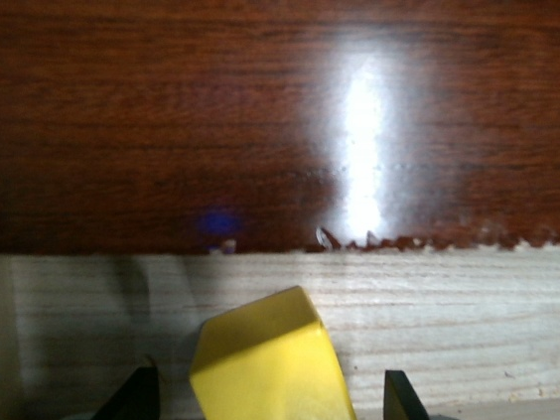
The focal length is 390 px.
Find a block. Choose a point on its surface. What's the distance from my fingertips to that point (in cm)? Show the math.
Where the fingertips would meet: at (275, 379), depth ≈ 16.4 cm
Block: at (268, 382), depth ≈ 13.1 cm
Forward = object depth − fingertip depth = 13.1 − 16.4 = -3.3 cm
Right of the fingertips ≈ 0.0 cm
Down from the fingertips ≈ -1.1 cm
Total distance = √(forward² + right² + down²) = √((-3.3)² + 0.0² + (-1.1)²) = 3.5 cm
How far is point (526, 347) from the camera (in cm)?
20.0
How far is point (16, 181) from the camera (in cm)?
7.6
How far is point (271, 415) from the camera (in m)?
0.13
